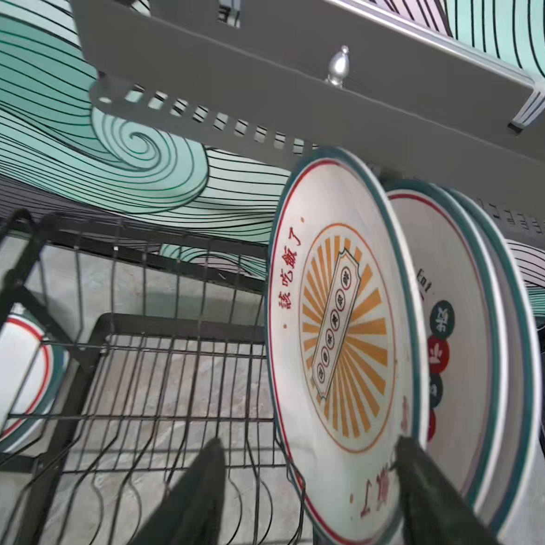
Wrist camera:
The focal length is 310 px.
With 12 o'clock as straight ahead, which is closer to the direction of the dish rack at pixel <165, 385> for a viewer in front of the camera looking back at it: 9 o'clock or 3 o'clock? 3 o'clock.
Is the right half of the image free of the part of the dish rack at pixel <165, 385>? Yes.
